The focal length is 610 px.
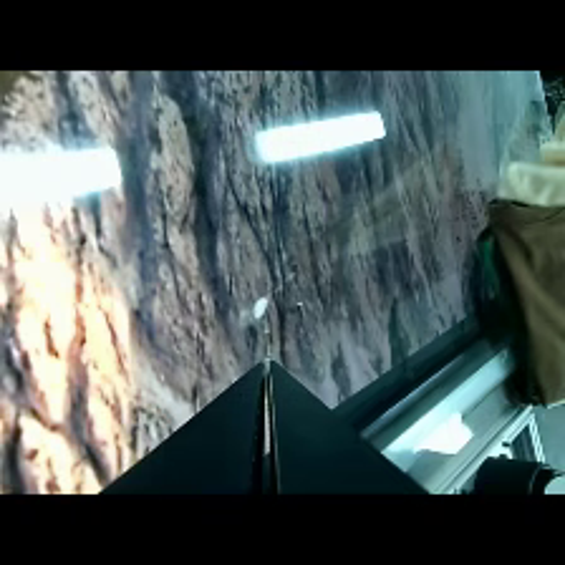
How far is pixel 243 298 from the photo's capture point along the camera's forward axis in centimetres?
61.3

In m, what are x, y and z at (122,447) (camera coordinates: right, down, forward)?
(-0.119, 0.132, 0.513)

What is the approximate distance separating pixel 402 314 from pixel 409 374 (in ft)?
0.26

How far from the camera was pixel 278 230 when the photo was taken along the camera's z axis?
0.65 m

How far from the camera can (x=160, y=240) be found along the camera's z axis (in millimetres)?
551

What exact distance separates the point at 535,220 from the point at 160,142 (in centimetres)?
56.7

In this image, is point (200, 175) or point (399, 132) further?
point (399, 132)

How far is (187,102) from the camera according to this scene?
581mm

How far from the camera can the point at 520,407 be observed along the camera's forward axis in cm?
90.2

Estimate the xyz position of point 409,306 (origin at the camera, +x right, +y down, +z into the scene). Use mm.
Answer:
(194, 19, 803)

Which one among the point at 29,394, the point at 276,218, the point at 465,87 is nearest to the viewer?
the point at 29,394

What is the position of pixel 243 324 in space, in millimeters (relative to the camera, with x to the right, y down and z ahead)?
(-20, 33, 611)

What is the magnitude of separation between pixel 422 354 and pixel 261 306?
0.937ft

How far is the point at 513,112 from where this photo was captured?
3.419 ft

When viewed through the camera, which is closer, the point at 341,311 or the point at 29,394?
the point at 29,394

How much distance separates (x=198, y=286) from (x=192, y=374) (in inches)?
3.28

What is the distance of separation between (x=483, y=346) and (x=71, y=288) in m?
0.61

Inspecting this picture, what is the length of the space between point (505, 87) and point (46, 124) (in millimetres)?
825

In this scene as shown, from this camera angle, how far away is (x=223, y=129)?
23.97 inches

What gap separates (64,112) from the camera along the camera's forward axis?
49.5 cm

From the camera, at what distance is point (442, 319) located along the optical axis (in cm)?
85.3

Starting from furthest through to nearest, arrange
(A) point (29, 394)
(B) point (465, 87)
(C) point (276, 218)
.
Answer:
(B) point (465, 87), (C) point (276, 218), (A) point (29, 394)
